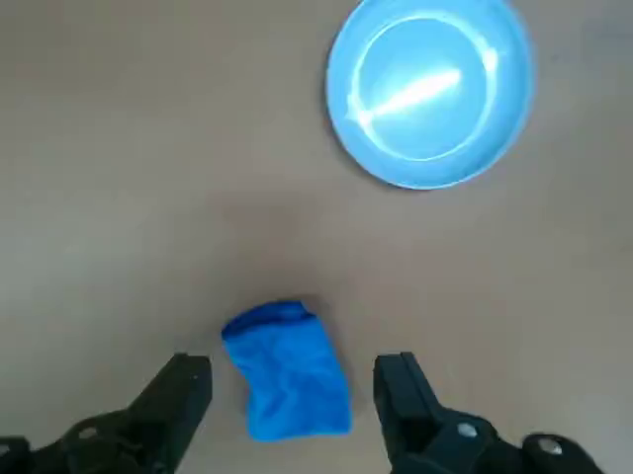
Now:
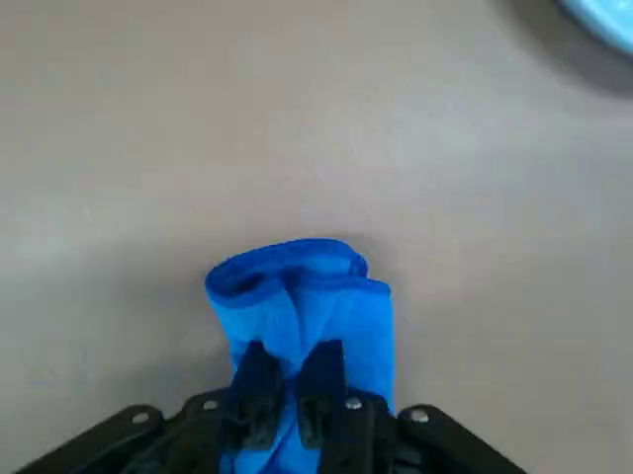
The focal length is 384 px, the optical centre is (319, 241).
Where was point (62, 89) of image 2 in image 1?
[164, 235]
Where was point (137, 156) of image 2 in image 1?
[201, 257]
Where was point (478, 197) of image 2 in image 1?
[349, 248]
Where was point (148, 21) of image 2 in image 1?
[194, 200]
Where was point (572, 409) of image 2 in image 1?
[408, 331]
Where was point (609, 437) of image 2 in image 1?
[427, 341]
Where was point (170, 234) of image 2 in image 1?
[220, 286]
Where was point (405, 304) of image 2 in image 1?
[325, 299]
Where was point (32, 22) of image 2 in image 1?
[147, 210]
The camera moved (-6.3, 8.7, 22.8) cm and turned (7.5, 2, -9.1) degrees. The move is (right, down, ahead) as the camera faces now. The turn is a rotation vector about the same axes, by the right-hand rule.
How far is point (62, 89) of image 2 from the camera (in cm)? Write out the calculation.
Same point in image 1: (164, 235)
Lens distortion: small
Corrected for the turn = (164, 235) rotated by (-7.5, -2, 9.1) degrees = (147, 259)
Disparity in y = 259 - 89 = 170 px
Pixels from centre = 259 - 241 = 18 px
Depth = (focal length × move down - pixels from centre × move ahead) / disparity = (384 × 8.7 - 18 × 22.8) / 170 = (3340.8 - 410.4) / 170 = 2930.4 / 170 = 17.2 cm
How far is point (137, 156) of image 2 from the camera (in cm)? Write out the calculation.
Same point in image 1: (201, 257)
Lens distortion: small
Corrected for the turn = (201, 257) rotated by (-7.5, -2, 9.1) degrees = (180, 288)
Disparity in y = 288 - 156 = 132 px
Pixels from centre = 288 - 241 = 47 px
Depth = (focal length × move down - pixels from centre × move ahead) / disparity = (384 × 8.7 - 47 × 22.8) / 132 = (3340.8 - 1071.6) / 132 = 2269.2 / 132 = 17.2 cm
